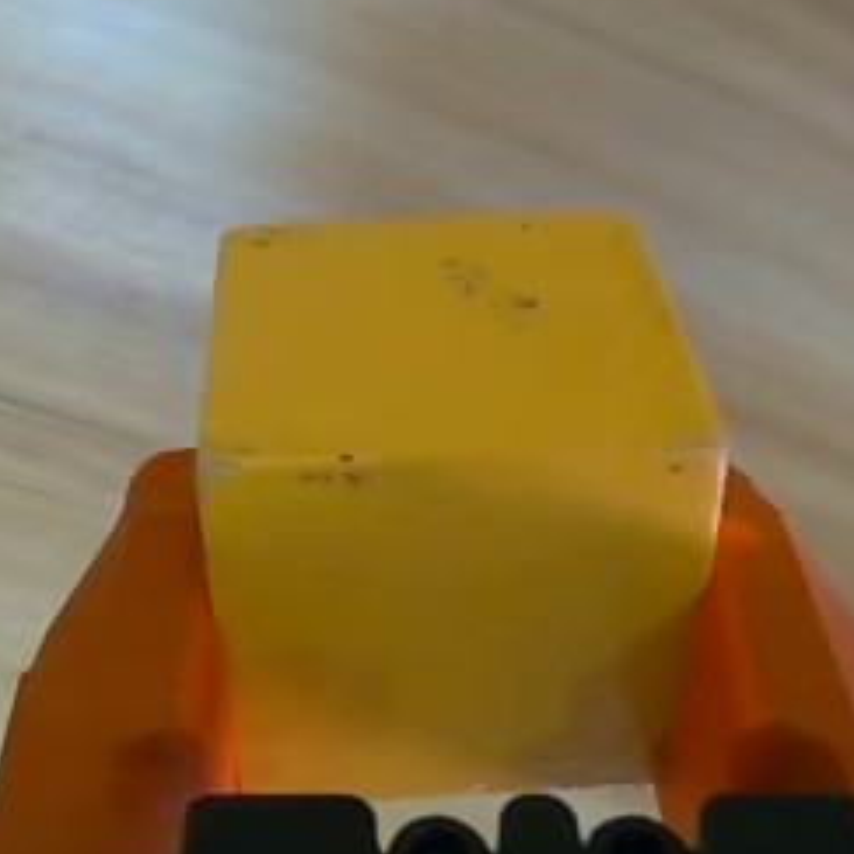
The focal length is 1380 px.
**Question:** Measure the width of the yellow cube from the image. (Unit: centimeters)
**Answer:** 4.3 cm.

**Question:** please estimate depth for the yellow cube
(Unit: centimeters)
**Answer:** 11.2 cm.

